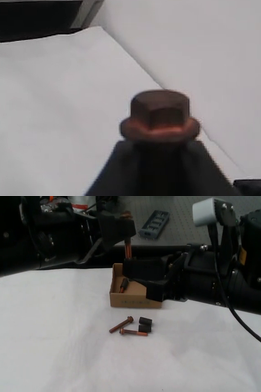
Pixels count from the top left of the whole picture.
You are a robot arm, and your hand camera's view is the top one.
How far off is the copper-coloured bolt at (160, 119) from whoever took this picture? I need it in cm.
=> Maybe 11 cm.
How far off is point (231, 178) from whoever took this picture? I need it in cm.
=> Maybe 73 cm.
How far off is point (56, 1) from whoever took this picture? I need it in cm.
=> Maybe 73 cm.
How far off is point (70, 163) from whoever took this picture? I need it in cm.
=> Maybe 57 cm.
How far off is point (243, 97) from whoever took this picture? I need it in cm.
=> Maybe 72 cm.
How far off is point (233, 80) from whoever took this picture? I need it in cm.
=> Maybe 72 cm.
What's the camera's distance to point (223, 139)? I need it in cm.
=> 76 cm.
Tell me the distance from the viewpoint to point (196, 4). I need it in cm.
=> Around 73 cm.
